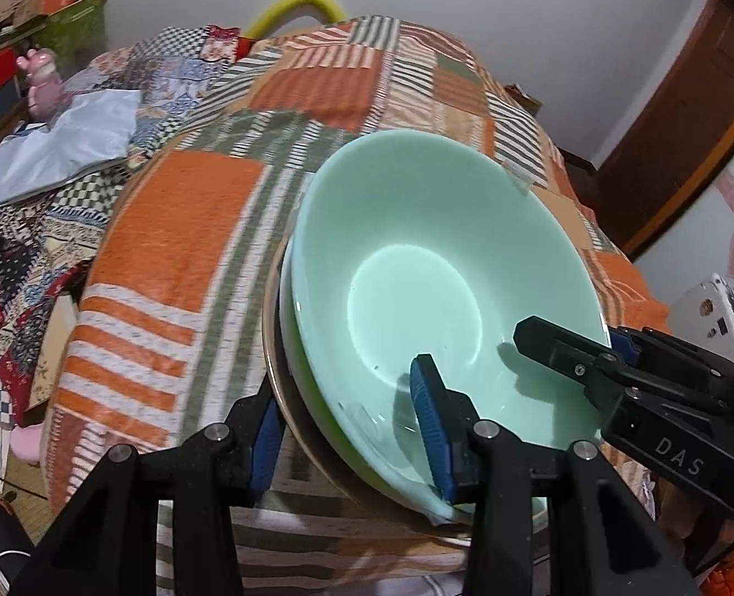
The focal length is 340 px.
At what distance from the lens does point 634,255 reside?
119.2 centimetres

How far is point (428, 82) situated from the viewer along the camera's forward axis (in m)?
0.518

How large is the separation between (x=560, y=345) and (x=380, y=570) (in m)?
0.156

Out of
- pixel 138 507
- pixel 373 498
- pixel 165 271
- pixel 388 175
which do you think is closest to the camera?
pixel 138 507

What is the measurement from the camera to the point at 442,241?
6.32 inches

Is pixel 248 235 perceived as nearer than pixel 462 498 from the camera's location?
No

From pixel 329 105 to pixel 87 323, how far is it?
0.387m

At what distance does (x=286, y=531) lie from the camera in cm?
15.0

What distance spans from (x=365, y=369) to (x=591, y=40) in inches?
85.63

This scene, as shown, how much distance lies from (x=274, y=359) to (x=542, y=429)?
11.9 cm

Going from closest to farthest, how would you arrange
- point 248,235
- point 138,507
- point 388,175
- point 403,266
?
1. point 138,507
2. point 388,175
3. point 403,266
4. point 248,235

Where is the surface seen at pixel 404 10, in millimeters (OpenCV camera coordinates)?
(186, -1295, 1122)

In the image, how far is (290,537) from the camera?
148 millimetres

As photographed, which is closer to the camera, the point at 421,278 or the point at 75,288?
the point at 421,278

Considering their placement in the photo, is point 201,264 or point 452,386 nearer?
point 452,386

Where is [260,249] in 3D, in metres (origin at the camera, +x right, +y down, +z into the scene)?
(-0.085, -0.038, 0.260)

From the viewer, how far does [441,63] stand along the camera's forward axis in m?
0.562

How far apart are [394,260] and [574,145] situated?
2473 millimetres

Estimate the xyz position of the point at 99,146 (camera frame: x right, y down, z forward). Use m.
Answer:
(-0.463, -0.256, 0.408)

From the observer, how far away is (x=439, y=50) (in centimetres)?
59.2

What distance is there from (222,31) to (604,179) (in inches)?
96.13

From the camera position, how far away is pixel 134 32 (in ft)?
3.068

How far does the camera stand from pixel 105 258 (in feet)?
0.704
